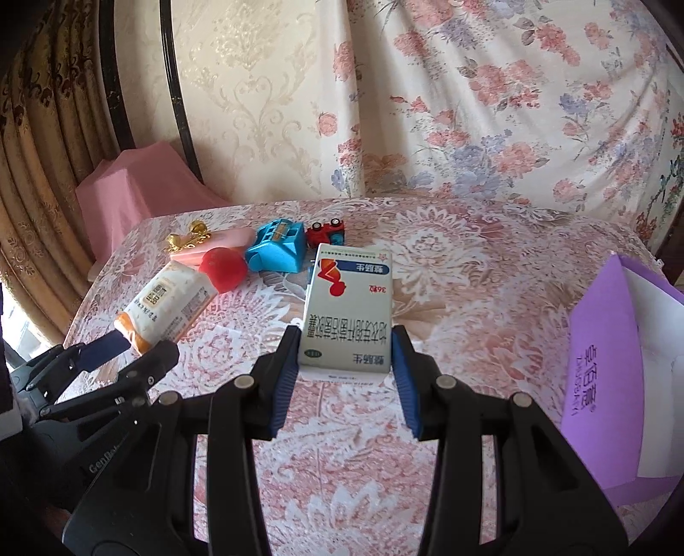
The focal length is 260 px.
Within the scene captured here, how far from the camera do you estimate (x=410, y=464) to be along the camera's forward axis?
17.3 cm

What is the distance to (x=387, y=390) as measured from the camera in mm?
228

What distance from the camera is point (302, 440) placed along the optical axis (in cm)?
19.6

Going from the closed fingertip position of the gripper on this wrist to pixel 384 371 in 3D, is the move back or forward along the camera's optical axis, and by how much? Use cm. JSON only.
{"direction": "back", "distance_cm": 2.4}

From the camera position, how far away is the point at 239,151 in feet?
2.34

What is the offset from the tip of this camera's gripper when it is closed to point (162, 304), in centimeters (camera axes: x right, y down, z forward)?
(-12.3, -1.1, 1.3)

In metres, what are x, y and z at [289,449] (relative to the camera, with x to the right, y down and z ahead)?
(-0.051, 0.164, 0.190)

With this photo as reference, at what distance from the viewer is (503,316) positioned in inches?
10.58

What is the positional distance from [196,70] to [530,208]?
940 mm

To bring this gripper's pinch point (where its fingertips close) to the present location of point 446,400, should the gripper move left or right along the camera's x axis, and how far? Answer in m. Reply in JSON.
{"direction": "right", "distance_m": 0.029}

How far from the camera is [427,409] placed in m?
0.07

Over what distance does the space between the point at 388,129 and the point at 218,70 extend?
51.7cm

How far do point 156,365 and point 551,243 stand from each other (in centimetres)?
54.0

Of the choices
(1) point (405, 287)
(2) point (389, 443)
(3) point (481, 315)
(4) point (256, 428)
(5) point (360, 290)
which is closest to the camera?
(4) point (256, 428)

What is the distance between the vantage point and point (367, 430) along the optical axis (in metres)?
0.20

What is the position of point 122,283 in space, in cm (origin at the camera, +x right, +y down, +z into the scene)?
(-39.7, 3.2, 34.3)

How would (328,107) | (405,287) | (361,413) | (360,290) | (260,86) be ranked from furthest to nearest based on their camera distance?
1. (260,86)
2. (328,107)
3. (405,287)
4. (361,413)
5. (360,290)

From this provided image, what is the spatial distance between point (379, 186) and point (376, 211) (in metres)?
0.28

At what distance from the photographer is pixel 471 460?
0.146 ft

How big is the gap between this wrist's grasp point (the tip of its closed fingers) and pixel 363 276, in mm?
32

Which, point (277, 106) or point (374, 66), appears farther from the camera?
point (277, 106)

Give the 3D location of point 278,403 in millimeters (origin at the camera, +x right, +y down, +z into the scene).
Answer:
(-22, 45, 76)

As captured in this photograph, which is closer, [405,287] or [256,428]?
[256,428]

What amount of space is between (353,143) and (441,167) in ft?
0.82

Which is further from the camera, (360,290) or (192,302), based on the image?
(192,302)

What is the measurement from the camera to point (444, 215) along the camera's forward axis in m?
0.42

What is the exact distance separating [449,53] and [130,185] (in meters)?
0.85
